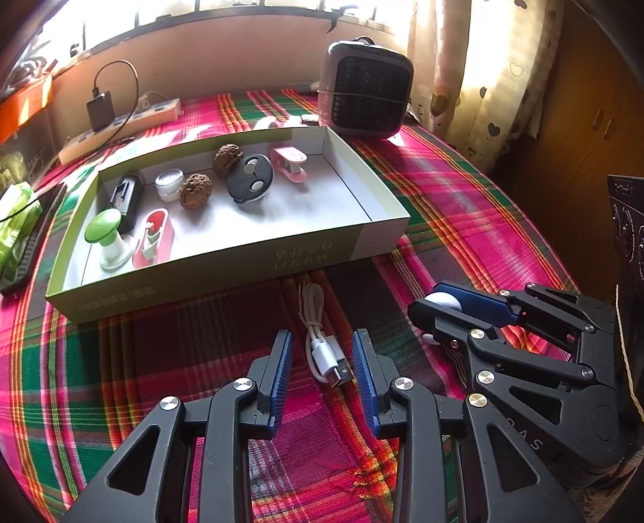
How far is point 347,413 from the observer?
111 mm

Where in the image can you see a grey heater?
[366, 92]

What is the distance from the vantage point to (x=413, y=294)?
160mm

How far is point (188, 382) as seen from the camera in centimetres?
10.7

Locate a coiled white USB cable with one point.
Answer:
[319, 346]

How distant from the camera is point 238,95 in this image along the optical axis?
39.0 centimetres

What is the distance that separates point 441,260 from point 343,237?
0.094 m

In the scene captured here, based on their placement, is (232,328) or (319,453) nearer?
(319,453)

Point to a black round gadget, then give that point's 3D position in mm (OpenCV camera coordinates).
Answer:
(249, 179), at (-57, -74, 180)

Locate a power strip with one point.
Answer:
(121, 125)

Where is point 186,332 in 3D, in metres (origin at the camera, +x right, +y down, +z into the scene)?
(-0.076, 0.033, 0.123)

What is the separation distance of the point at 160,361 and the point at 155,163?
7.01 inches

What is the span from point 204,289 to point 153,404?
0.240 feet

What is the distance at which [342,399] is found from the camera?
11.5 centimetres

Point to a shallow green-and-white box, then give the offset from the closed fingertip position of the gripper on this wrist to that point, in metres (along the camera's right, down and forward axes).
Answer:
(201, 277), offset (-0.064, -0.033, -0.009)

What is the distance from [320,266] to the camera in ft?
0.514

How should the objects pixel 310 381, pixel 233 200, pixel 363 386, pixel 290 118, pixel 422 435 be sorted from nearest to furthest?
pixel 422 435
pixel 363 386
pixel 310 381
pixel 233 200
pixel 290 118

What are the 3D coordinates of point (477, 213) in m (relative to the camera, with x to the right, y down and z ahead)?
(0.178, -0.068, 0.237)

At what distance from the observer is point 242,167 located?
184 mm

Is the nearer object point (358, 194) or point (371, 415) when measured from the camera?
point (371, 415)

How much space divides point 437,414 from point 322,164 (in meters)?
0.232

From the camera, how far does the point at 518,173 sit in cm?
67.6
